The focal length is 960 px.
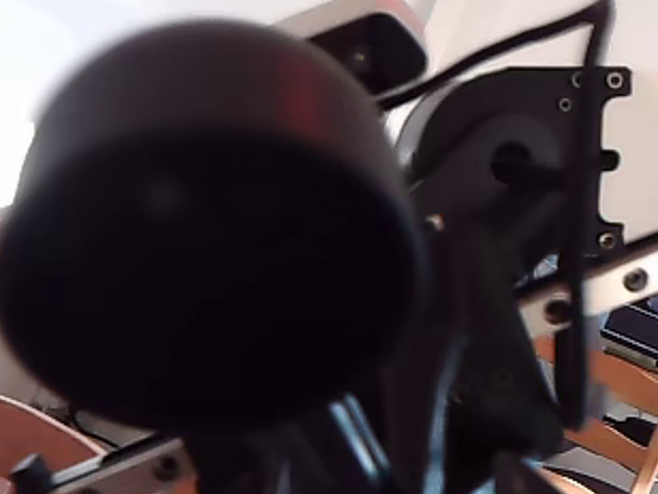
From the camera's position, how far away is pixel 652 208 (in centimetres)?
29.2

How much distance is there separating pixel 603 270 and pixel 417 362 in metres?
0.070

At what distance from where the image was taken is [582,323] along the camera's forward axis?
0.227m

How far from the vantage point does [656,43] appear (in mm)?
3246

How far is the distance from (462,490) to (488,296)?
0.052 metres

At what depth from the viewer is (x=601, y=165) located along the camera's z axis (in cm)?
29.1

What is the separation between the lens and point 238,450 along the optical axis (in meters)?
0.215

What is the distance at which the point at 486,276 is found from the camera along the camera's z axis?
213mm

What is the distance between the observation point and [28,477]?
237mm

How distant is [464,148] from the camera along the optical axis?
0.941ft

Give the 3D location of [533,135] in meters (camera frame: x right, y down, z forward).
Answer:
(0.061, -0.033, 0.289)

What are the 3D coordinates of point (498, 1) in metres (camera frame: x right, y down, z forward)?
(0.551, -0.795, 3.145)

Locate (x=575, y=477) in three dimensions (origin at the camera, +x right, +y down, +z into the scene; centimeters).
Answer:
(56.6, 53.0, 218.9)

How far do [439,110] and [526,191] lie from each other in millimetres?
36

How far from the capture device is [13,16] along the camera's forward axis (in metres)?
1.240

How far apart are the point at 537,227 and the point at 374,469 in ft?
0.479
